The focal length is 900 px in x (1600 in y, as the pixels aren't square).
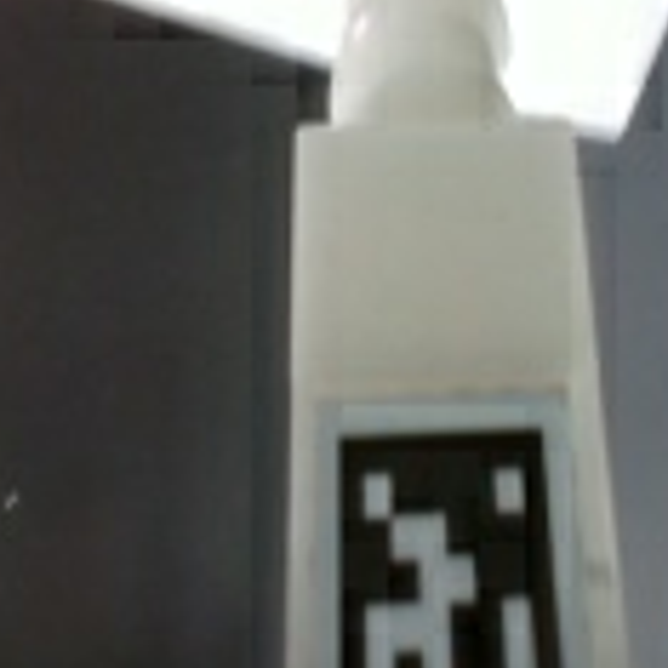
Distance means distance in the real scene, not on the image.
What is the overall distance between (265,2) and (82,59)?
0.06m

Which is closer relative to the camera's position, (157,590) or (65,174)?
(65,174)

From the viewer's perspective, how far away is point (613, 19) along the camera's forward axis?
0.515ft

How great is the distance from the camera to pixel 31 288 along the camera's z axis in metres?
0.23

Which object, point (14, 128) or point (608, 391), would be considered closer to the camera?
point (14, 128)

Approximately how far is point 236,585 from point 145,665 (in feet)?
0.15

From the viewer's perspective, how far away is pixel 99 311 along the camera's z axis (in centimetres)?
23.8

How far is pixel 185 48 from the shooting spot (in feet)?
0.66

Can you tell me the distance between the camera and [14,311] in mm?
238

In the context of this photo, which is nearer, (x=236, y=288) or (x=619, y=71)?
(x=619, y=71)

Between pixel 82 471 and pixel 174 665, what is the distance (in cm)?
7.0

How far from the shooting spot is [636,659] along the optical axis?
321 mm

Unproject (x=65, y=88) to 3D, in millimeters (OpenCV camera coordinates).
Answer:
(-59, -31, 205)

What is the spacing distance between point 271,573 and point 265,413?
0.05 m

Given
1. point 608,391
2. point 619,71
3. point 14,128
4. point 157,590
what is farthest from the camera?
point 157,590

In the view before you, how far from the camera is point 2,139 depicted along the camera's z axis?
0.21 m

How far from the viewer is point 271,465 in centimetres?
26.8

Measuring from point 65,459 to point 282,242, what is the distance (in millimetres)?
83

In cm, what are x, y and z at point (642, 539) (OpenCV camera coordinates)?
(10.0, 3.8, 28.6)

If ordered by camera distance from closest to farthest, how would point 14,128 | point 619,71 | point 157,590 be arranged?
1. point 619,71
2. point 14,128
3. point 157,590

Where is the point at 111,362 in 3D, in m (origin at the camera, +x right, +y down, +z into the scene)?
(-0.060, 0.004, 0.247)

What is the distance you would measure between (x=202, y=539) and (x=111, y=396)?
0.151 ft

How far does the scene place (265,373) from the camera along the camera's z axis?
249 millimetres
